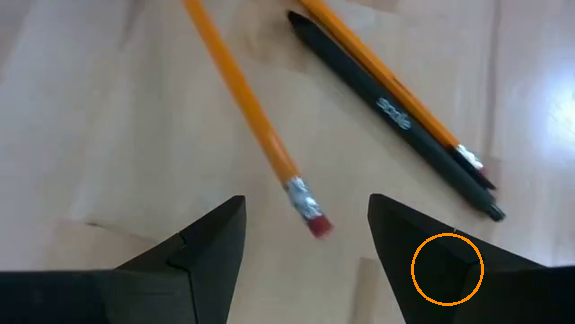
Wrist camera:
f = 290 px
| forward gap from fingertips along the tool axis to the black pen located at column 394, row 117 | 1.7 inches |
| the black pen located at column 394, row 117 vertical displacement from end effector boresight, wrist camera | 1.0 inches up |
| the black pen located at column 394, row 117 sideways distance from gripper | 1.6 inches right |
